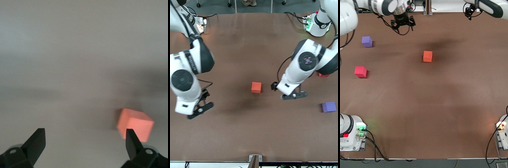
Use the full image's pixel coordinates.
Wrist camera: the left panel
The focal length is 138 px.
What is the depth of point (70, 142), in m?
0.393
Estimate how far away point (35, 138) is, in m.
0.127
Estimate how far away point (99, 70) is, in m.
0.359
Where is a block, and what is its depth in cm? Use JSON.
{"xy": [135, 124], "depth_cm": 32.7}
